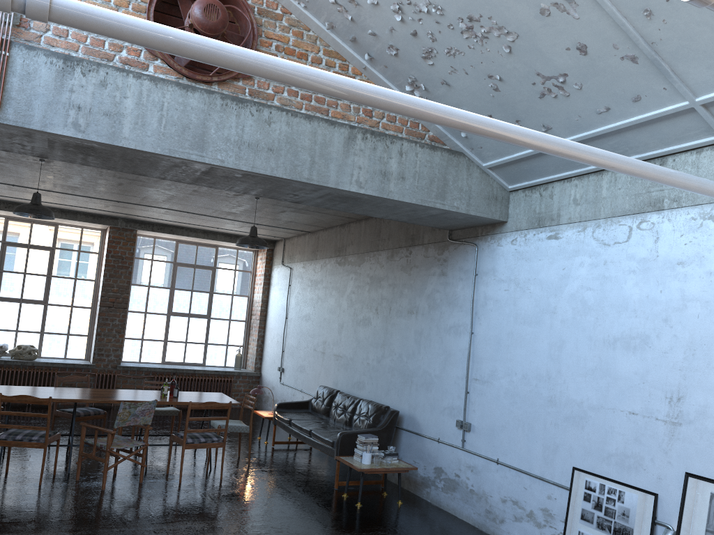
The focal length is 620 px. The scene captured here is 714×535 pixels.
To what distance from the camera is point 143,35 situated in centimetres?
223

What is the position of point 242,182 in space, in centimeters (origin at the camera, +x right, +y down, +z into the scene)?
(-114, -85, 618)

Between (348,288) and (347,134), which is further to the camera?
(348,288)

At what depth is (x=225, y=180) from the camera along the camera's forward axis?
20.3 ft

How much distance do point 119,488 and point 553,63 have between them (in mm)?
6360

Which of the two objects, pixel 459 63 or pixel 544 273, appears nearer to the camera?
pixel 459 63

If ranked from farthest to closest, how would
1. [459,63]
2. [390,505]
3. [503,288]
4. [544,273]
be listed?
1. [390,505]
2. [503,288]
3. [544,273]
4. [459,63]

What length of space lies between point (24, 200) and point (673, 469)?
1161 centimetres

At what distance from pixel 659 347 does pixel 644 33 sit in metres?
2.47

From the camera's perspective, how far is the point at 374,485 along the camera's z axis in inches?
324

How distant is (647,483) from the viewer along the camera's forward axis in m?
5.04

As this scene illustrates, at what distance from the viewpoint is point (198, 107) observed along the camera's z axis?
18.1ft

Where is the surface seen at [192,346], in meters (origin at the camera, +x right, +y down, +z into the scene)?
(-3.81, 1.84, 14.36)

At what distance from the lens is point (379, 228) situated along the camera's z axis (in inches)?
386

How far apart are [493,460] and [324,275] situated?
222 inches

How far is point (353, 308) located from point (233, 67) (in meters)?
8.05

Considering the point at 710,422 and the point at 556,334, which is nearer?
the point at 710,422

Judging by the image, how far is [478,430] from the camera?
23.0 ft

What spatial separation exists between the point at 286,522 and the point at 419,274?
3685mm

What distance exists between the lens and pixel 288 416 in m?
9.71

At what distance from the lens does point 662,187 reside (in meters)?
5.25

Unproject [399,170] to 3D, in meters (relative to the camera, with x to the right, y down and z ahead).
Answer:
(0.44, -1.01, 6.40)

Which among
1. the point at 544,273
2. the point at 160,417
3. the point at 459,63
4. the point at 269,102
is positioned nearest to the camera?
the point at 459,63
